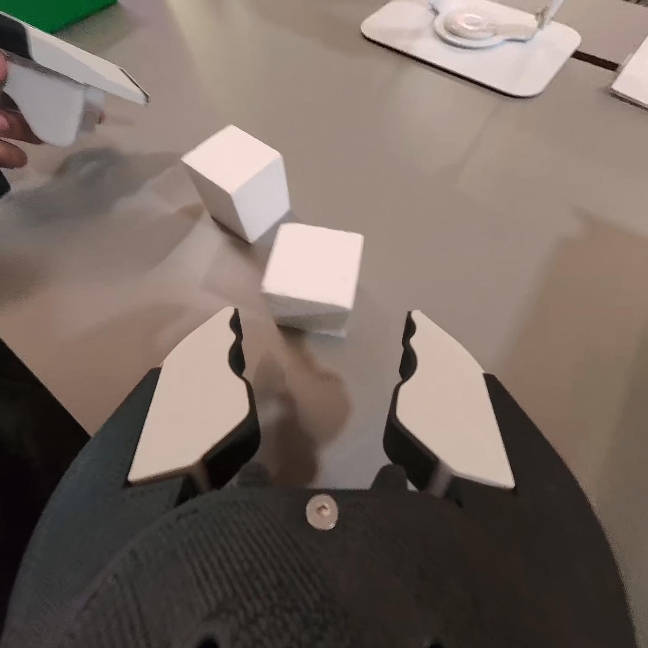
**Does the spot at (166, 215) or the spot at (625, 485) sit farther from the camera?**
spot at (166, 215)

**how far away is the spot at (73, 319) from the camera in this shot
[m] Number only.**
0.191

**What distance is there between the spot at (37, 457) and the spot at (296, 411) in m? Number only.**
0.193

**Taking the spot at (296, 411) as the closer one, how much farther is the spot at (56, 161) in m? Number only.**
0.081

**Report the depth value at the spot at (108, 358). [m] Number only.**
0.180

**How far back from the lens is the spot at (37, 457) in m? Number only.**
0.194

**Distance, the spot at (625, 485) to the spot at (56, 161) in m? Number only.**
0.489

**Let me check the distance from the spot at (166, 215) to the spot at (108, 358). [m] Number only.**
0.122

